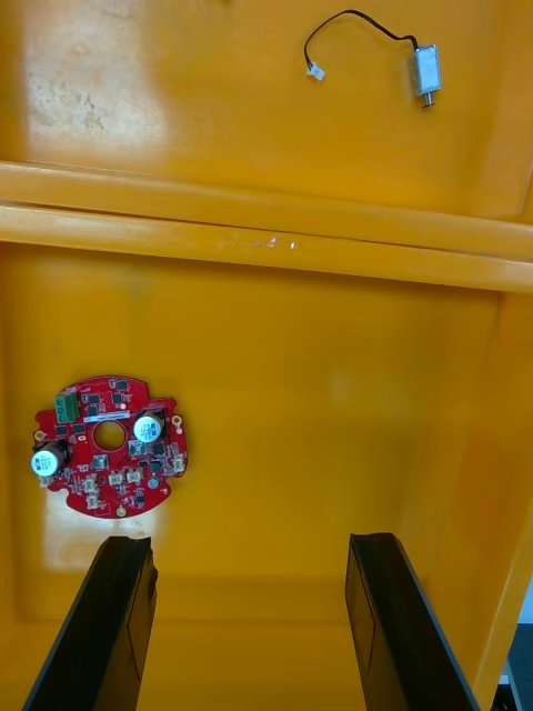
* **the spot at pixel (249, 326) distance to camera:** 263 mm.
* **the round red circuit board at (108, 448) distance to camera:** 270 mm.
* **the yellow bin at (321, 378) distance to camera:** 276 mm.
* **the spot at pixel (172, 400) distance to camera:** 268 mm.
